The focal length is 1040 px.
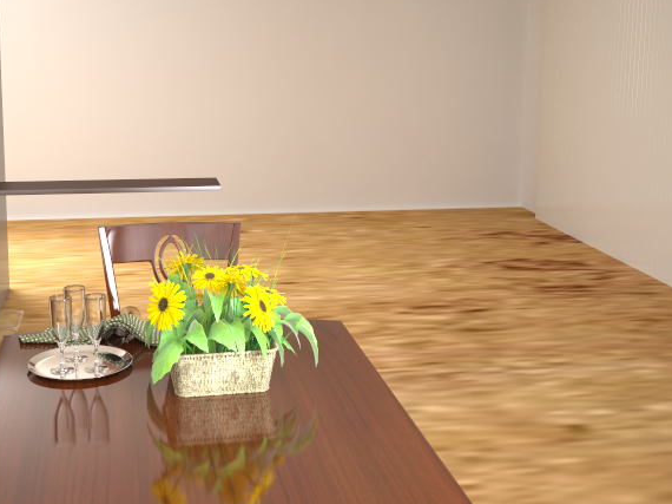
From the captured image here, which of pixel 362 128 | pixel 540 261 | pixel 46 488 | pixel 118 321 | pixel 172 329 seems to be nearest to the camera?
pixel 46 488

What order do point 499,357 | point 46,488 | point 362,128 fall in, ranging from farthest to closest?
1. point 362,128
2. point 499,357
3. point 46,488

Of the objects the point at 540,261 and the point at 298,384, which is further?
the point at 540,261

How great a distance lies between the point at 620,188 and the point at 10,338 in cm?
468

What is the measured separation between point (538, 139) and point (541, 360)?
3376 millimetres

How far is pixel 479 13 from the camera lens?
24.7ft

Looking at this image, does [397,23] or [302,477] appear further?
[397,23]

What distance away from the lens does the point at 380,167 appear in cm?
765

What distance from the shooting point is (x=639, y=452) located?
3.58 m

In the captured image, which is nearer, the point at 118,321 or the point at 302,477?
the point at 302,477

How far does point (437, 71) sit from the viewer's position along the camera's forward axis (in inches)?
298

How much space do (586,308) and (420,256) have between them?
129 cm

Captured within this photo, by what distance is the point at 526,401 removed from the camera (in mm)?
4006

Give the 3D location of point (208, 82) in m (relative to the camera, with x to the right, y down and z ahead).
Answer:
(-0.90, -1.19, 7.25)

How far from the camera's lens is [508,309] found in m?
5.21

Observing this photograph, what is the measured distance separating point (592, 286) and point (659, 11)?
60.7 inches

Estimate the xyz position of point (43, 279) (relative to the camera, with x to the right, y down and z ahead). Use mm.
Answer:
(-1589, 146, 5633)

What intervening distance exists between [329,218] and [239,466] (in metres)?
5.76

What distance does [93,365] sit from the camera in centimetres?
203

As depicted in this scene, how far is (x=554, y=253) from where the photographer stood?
6.42 m

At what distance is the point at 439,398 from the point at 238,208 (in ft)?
12.3

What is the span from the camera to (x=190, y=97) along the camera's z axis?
7246mm

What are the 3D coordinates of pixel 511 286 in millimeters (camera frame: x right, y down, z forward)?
(939, 180, 5647)
